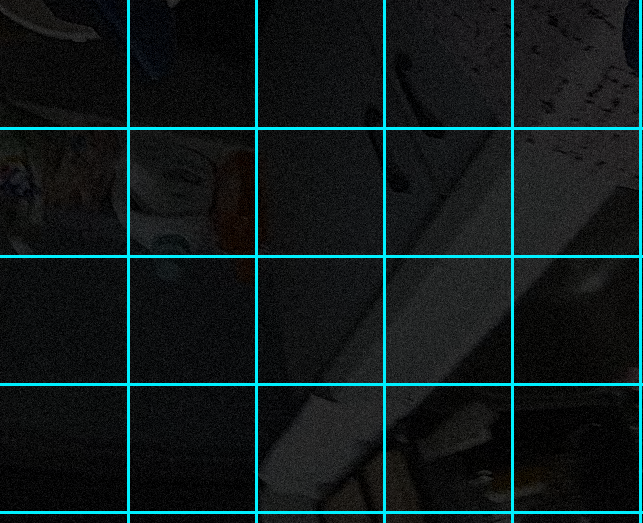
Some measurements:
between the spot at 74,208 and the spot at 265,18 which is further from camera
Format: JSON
{"value": "spot at 265,18"}
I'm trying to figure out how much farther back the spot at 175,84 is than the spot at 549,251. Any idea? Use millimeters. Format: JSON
{"value_mm": 605}
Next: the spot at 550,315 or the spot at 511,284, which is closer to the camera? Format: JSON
{"value": "spot at 511,284"}
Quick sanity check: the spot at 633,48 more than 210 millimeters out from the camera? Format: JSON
{"value": false}
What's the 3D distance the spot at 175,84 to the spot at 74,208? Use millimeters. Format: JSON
{"value_mm": 317}
